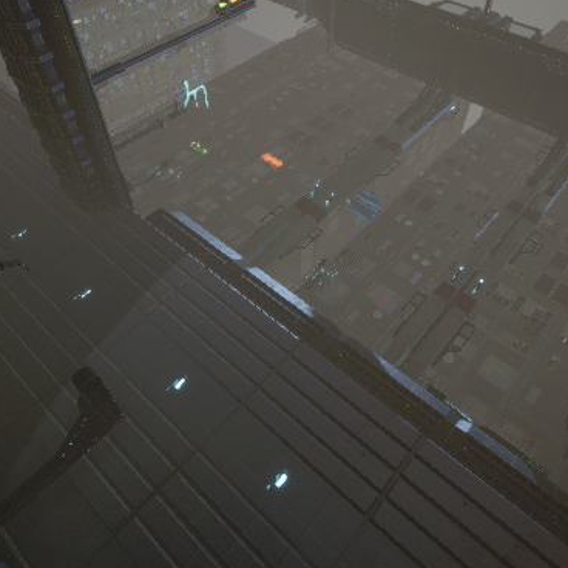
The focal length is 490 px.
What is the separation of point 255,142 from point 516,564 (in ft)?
129

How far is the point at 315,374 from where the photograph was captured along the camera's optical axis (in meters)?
20.5

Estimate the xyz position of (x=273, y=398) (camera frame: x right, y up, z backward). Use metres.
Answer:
(-0.38, -4.42, -19.88)

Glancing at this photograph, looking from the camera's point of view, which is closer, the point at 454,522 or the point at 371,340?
the point at 454,522

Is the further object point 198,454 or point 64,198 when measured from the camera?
point 64,198

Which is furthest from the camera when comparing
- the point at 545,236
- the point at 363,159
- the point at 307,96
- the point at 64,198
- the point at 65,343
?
the point at 307,96

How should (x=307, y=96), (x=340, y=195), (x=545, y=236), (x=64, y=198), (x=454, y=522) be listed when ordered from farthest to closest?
(x=307, y=96), (x=545, y=236), (x=340, y=195), (x=64, y=198), (x=454, y=522)

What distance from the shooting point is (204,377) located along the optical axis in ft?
67.7

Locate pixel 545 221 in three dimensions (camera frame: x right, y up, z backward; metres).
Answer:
(21.85, 5.34, -40.69)

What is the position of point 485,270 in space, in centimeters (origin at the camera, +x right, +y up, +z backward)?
(1184, 87, -2893)

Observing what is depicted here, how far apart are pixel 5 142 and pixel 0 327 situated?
45.0 feet

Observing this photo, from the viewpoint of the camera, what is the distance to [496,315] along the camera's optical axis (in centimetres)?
3527

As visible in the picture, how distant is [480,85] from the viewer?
35.9m

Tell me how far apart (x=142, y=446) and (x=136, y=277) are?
7975mm

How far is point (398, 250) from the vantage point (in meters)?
38.3

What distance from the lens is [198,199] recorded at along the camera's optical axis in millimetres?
40398

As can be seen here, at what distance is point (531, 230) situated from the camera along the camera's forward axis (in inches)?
1225

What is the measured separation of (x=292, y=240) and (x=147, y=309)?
11249 millimetres

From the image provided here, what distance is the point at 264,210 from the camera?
41.8 metres

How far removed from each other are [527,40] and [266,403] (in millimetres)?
30356

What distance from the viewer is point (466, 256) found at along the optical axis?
97.1 ft

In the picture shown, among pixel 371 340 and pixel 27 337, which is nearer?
pixel 27 337

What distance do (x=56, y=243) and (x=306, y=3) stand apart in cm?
3634
